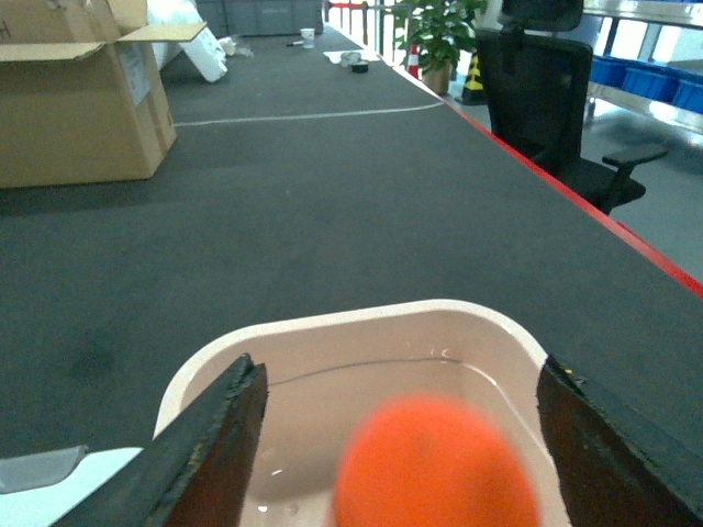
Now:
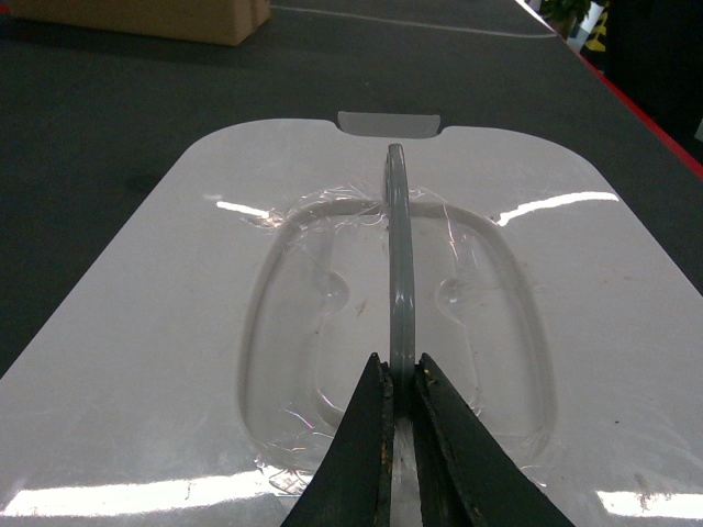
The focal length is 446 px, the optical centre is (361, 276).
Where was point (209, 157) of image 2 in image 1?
hidden
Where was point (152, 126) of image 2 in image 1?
[84, 292]
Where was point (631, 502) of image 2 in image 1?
out of view
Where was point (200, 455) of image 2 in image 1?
out of view
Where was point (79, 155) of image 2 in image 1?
[12, 347]
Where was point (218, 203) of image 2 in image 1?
hidden
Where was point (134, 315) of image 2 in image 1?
out of view
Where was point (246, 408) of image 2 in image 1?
out of view
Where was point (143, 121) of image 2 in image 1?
[73, 288]
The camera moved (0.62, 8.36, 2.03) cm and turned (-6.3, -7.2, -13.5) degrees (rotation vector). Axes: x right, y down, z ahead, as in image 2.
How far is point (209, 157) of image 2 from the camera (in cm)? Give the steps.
In image 1: hidden, so can't triangulate
Estimated depth ≈ 21.0 cm
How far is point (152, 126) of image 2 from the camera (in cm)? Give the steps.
In image 1: (84, 292)
Lens distortion: small
Without the rotation = (84, 292) rotated by (6.3, 7.2, 13.5) degrees = (163, 189)
Shift in y = 189 - 126 = 63 px
Pixels from centre = 189 - 276 = -87 px
Depth = (focal length * move down - pixels from centre * move ahead) / shift = (446 * 8.36 - (-87) * 2.03) / 63 = (3728.56 - (-176.61)) / 63 = 3905.17 / 63 = 62.0 cm
